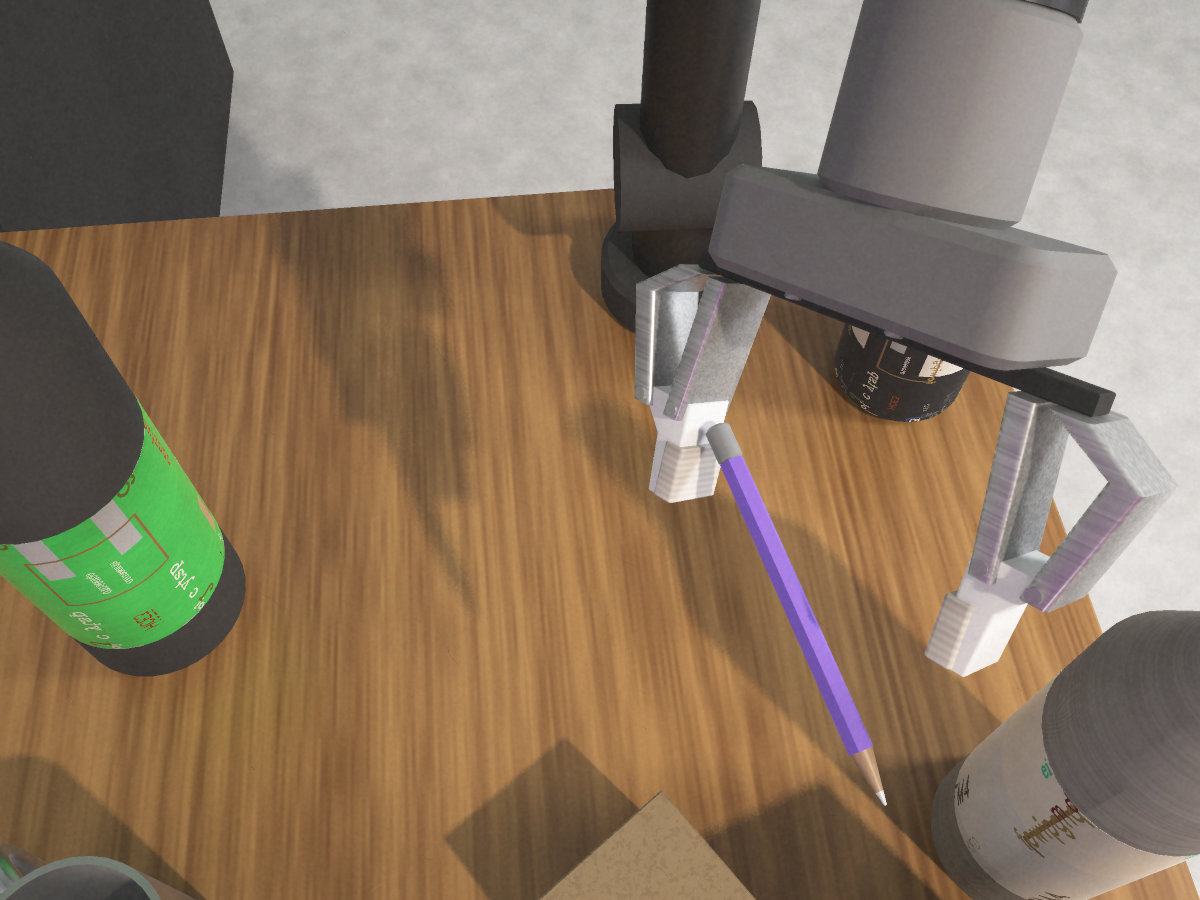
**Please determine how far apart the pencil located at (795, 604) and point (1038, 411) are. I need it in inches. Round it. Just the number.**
4

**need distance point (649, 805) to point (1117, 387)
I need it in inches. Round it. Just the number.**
52

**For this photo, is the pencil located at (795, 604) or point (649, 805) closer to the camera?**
pencil located at (795, 604)

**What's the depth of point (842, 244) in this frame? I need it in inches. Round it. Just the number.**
11

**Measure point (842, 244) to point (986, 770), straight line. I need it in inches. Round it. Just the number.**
11

